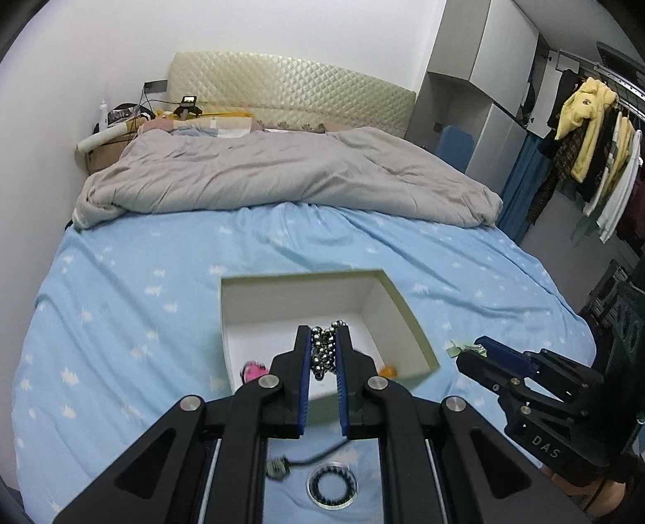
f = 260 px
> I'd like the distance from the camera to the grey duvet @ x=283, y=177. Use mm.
653 millimeters.
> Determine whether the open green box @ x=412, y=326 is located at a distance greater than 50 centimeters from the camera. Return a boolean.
False
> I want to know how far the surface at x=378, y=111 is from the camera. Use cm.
158.5 centimeters.
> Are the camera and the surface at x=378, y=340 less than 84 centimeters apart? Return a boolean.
True
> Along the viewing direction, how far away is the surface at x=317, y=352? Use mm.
116 millimeters.
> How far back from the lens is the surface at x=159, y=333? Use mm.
317 millimeters.
